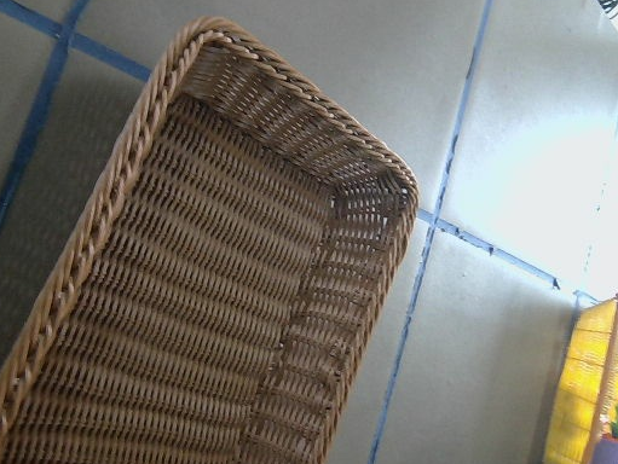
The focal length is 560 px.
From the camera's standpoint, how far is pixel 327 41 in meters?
0.474

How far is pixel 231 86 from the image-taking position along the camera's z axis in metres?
0.374

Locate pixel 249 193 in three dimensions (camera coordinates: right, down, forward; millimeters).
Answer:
(-45, -29, 424)

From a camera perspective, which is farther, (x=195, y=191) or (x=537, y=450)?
(x=537, y=450)

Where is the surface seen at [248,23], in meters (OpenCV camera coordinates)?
(-0.045, -0.157, 0.419)

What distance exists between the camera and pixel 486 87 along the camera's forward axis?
0.642 m

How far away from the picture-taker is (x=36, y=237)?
0.326 meters

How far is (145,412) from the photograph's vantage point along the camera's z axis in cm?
37.9

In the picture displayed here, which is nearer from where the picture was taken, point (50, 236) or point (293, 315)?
point (50, 236)

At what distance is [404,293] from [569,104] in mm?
405

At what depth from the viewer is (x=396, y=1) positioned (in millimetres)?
526

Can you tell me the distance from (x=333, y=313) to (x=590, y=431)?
53.1 cm

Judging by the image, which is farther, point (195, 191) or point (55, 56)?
point (195, 191)

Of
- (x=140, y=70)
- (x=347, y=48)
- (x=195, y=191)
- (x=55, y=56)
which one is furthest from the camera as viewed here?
(x=347, y=48)

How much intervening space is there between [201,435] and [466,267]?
1.204 ft

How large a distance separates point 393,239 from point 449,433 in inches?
12.49

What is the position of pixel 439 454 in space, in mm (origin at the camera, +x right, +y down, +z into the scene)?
(148, 253, 648)

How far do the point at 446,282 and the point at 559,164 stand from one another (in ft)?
0.930

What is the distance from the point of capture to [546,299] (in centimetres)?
78.7

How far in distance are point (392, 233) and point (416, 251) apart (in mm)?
133

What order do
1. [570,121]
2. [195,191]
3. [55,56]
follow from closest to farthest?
[55,56] < [195,191] < [570,121]

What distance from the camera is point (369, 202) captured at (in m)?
0.474

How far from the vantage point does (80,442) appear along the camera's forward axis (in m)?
0.348
